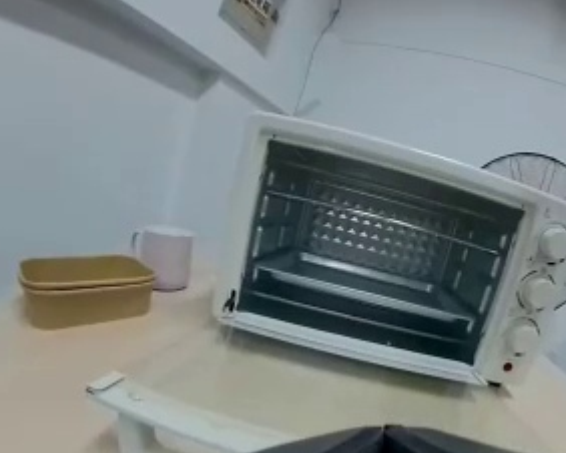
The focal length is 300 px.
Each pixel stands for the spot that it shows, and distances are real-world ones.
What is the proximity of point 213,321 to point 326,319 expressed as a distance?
154 millimetres

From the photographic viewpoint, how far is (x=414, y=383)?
0.305 meters

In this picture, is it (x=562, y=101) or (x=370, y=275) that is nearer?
(x=370, y=275)

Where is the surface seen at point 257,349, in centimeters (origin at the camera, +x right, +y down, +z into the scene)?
(-3.5, 14.5, 35.1)

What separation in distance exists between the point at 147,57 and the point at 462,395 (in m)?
1.489

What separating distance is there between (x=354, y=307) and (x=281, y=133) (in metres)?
0.234

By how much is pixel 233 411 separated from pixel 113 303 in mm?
210

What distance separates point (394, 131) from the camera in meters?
1.756

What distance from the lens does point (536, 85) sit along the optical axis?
1.380 m

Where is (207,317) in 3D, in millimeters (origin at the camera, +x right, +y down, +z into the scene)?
(-109, 123, 423)

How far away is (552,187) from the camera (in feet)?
3.233

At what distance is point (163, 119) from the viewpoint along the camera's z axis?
1.366 metres

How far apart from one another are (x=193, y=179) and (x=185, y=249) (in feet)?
3.653

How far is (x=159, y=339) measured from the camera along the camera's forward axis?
33.9cm

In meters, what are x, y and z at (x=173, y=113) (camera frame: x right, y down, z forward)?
(-0.501, -0.509, 1.402)

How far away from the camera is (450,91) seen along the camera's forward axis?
162.0 centimetres

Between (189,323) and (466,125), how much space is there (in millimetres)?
1826

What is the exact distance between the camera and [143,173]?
4.414ft

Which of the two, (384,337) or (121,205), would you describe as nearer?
(384,337)

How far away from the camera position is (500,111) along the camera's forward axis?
1480 millimetres

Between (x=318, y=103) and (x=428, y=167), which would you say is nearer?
(x=428, y=167)

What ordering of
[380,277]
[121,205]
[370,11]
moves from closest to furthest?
[380,277] → [121,205] → [370,11]

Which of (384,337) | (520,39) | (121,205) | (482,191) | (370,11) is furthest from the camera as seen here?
(370,11)
